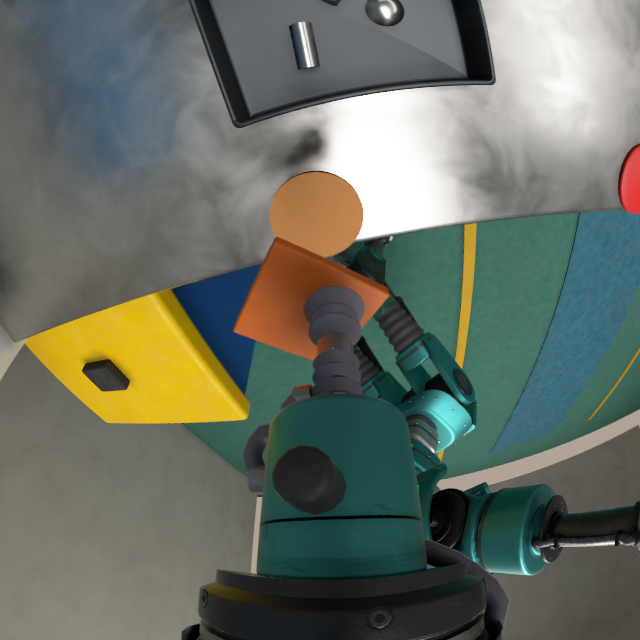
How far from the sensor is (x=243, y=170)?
8.70 inches

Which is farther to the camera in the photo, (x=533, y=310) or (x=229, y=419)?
(x=533, y=310)

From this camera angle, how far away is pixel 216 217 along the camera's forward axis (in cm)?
24.9

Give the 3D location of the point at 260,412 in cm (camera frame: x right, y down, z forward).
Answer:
(-42.7, 66.4, 208.0)

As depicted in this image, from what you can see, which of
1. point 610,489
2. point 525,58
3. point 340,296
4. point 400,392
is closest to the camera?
point 340,296

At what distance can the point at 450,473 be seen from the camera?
3193 millimetres

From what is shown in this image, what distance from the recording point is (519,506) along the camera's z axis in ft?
0.685

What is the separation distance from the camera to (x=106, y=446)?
144.1 cm

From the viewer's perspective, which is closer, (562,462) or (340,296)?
(340,296)

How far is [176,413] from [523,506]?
885 mm

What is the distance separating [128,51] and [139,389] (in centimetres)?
81.4

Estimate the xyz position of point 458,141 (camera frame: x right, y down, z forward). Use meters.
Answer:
(0.113, -0.145, 0.199)

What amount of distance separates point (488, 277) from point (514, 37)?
4.371 ft

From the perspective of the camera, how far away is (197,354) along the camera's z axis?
2.115 ft

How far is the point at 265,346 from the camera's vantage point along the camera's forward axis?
160.7 centimetres

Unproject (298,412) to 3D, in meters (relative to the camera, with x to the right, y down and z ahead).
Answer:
(-0.005, 0.022, 0.070)

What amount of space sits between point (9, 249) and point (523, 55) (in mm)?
605

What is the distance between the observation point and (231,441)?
2.450 meters

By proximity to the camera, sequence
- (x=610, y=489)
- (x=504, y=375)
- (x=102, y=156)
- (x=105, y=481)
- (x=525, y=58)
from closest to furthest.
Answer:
1. (x=525, y=58)
2. (x=102, y=156)
3. (x=105, y=481)
4. (x=504, y=375)
5. (x=610, y=489)

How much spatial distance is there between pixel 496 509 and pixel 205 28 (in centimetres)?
46.4

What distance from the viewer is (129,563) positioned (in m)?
1.217

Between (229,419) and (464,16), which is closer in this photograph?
(464,16)

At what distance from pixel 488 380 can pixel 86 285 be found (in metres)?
2.179
